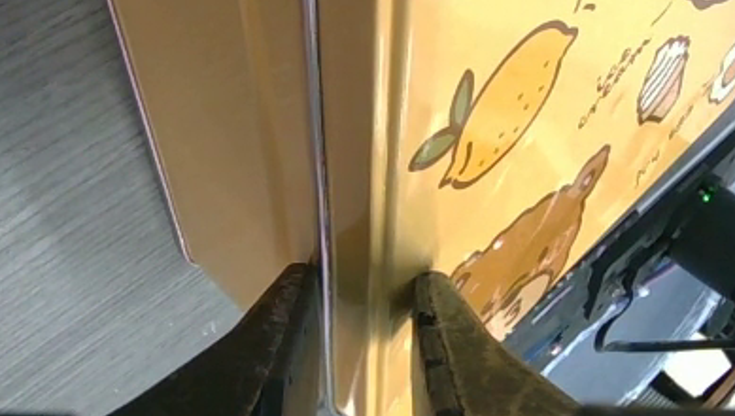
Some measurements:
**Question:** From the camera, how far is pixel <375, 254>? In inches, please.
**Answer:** It's roughly 4.9 in from the lens.

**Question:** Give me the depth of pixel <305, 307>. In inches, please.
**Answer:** Roughly 4.7 in from the viewpoint.

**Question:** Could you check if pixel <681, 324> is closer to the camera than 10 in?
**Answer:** No

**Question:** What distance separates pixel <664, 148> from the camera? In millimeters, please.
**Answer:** Approximately 216 mm.

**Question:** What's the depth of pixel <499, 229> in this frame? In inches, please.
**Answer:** 6.1 in or so.

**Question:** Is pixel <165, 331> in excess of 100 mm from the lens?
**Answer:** Yes

